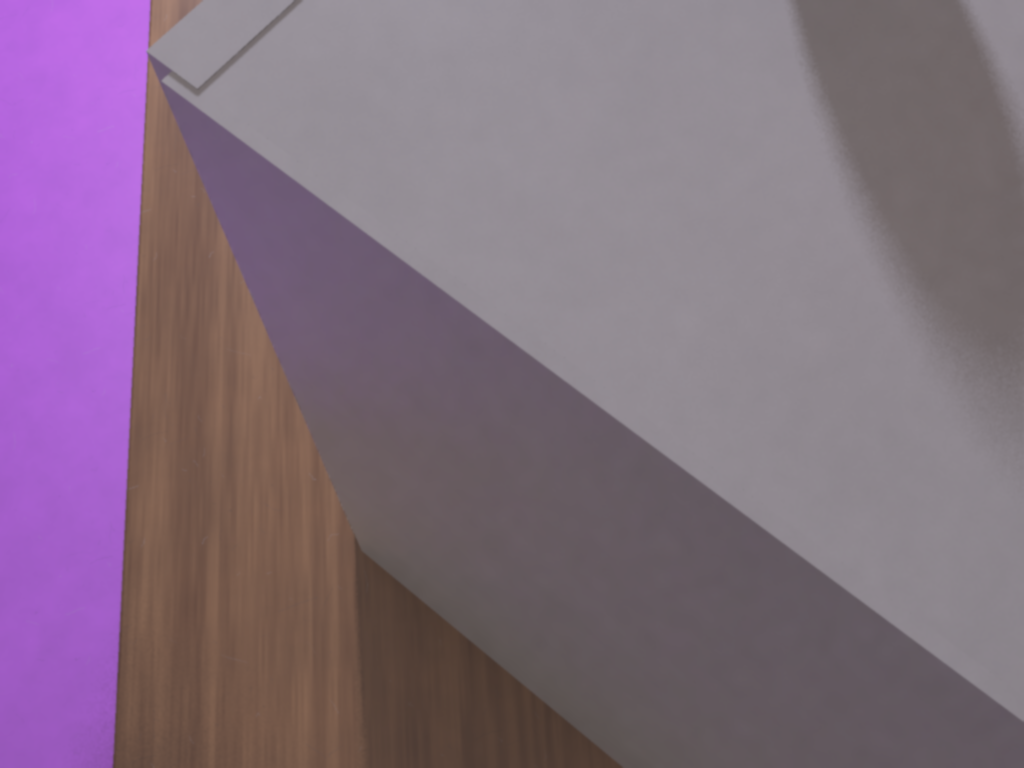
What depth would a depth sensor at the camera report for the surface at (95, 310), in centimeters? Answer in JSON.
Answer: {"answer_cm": 163.6}
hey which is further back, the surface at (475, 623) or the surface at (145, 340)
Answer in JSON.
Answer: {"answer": "surface at (145, 340)"}
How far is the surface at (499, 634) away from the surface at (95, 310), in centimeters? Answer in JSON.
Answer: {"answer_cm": 121.0}
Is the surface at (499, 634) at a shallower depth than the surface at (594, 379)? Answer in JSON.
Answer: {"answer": false}
